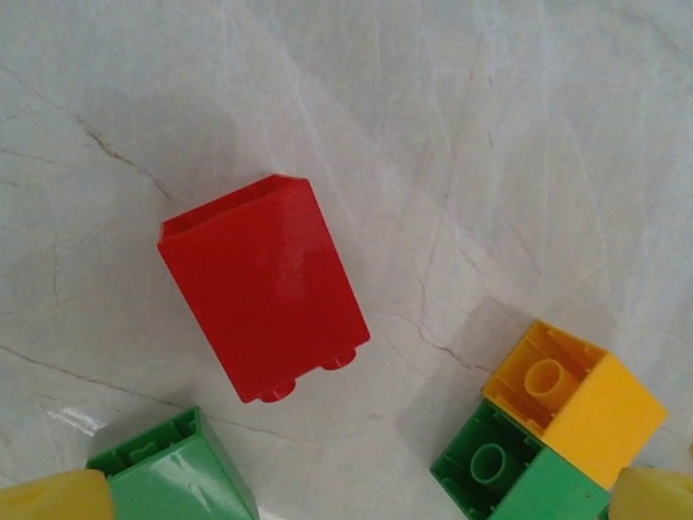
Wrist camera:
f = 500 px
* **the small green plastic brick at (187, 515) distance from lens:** 12.6 cm
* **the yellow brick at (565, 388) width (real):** 3.1 cm
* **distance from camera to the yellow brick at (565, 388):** 14.6 cm
